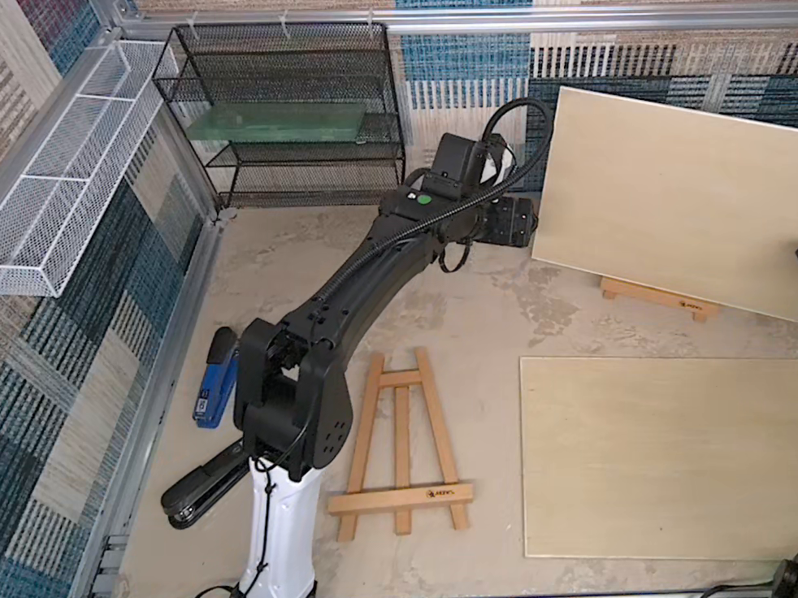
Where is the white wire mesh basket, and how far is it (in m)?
(38, 226), 0.732 m
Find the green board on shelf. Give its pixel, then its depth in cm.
(224, 120), 100.3 cm
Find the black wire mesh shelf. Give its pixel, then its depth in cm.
(268, 110), 108.4 cm
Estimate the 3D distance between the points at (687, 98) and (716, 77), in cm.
5.8
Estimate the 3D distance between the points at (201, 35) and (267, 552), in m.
0.746
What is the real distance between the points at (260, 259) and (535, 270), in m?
0.506
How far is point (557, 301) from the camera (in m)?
1.075
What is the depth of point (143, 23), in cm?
93.9
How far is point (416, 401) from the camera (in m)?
0.952
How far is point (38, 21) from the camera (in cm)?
80.0
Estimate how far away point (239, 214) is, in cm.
122.7
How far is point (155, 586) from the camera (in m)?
0.802
